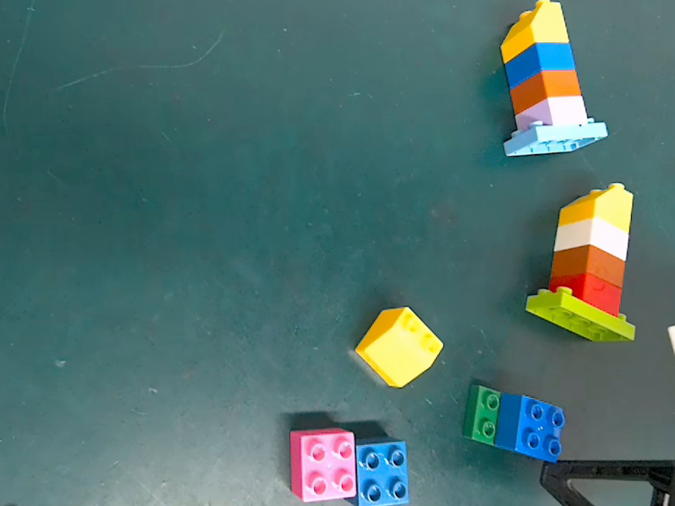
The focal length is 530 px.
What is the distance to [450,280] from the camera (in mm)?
355

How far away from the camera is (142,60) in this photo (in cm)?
29.4

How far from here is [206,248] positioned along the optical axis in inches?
11.53

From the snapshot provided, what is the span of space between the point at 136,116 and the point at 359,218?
145mm

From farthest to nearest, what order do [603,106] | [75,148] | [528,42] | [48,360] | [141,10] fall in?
[603,106], [528,42], [141,10], [75,148], [48,360]

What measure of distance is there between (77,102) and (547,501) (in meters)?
0.37

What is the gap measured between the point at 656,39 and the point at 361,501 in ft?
1.40

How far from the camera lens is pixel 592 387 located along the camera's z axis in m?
0.39

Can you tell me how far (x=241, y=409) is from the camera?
0.941ft

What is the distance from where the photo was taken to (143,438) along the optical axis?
0.26 m

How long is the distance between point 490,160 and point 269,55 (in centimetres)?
16.8

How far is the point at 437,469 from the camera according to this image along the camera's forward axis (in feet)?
1.08

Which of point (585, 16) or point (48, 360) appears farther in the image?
point (585, 16)

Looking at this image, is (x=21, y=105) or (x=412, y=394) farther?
(x=412, y=394)

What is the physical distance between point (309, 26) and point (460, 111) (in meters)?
0.12

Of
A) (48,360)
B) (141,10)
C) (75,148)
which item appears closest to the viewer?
(48,360)

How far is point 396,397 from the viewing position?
32.6 cm

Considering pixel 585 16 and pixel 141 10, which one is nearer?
pixel 141 10

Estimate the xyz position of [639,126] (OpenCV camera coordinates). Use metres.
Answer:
(0.234, -0.094, 0.448)

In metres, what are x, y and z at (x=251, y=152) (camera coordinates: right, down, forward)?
(-0.053, -0.056, 0.313)

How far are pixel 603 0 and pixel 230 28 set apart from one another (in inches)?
12.43

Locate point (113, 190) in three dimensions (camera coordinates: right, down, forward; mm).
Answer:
(-124, -32, 277)

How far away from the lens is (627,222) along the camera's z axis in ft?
1.26
